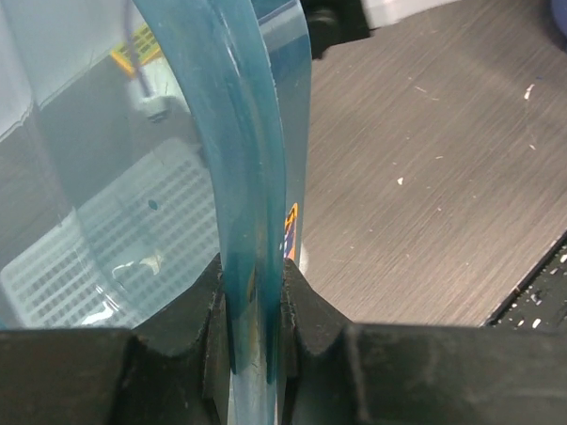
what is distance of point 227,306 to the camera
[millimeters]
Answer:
116mm
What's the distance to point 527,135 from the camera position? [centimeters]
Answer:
57.8cm
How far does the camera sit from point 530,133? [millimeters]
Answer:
578mm
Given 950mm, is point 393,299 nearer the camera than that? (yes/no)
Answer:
Yes
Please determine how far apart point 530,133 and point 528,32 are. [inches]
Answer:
7.0in
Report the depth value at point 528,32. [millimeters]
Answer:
636mm
